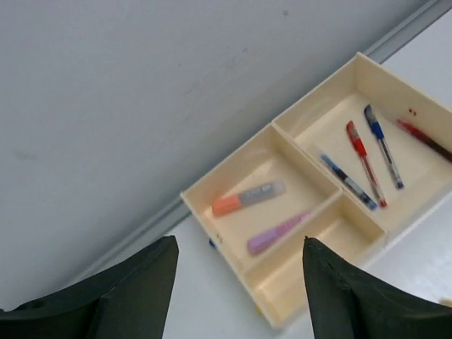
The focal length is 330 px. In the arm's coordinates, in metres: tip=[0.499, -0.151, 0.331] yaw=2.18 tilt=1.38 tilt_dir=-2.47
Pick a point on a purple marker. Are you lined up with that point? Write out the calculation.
Purple marker: pixel (260, 241)
Going straight down, the gripper lands at: (321, 333)
Error right in the image ≈ -0.068 m
Error up in the image ≈ 0.122 m
Image right, in the arm's axes = (cos(yaw), sin(yaw)) = (cos(2.18), sin(2.18)) = (-0.572, 0.820)
Image up, in the arm's axes = (-sin(yaw), cos(yaw)) = (-0.820, -0.572)
Move = error right × image right + error up × image up = -0.068 × (-0.572, 0.820) + 0.122 × (-0.820, -0.572) = (-0.061, -0.126) m
Target = tip + move = (0.499, -0.151) + (-0.061, -0.126) = (0.438, -0.277) m
Length of the move = √((-0.061)² + (-0.126)²) = 0.140 m
Lined up (within 0.02 m)? 0.140 ≥ 0.02, so no
